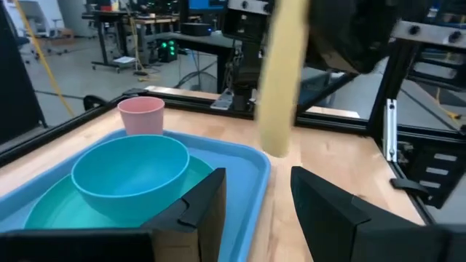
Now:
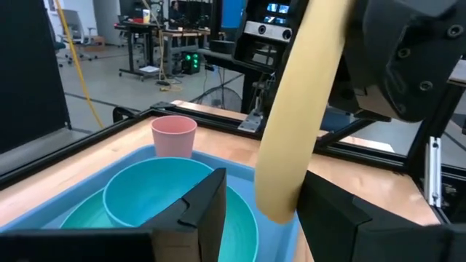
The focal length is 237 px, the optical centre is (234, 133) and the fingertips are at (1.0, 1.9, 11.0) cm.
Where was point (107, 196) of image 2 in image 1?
[75, 173]
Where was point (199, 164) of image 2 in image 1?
[171, 140]
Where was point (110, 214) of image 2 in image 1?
[83, 190]
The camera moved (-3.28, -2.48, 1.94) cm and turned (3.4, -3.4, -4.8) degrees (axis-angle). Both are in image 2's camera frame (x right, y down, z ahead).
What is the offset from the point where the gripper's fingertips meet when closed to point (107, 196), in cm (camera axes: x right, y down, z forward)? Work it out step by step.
Match in image 1: (75, 173)
Lens distortion: small
With the camera's turn undone = (75, 173) rotated by (-3.4, 3.4, 4.8) degrees = (90, 173)
Parallax in y = 173 - 196 = -23 px
Pixels from centre = 173 - 133 = 40 px
Depth = (focal length * move down - pixels from centre * move ahead) / parallax = (237 * (-2.48) - 40 * 1.94) / (-23) = (-587.76 - 77.6) / (-23) = -665.36 / (-23) = 28.9 cm
Right of the camera ~ -15.7 cm
Down from the camera ~ 7.8 cm
Offset = (right, down, depth) - fingertips = (-15.7, 7.8, 28.9) - (1.0, 1.9, 11.0) = (-16.7, 5.9, 17.9) cm
Would the fingertips close on that exact spot? no
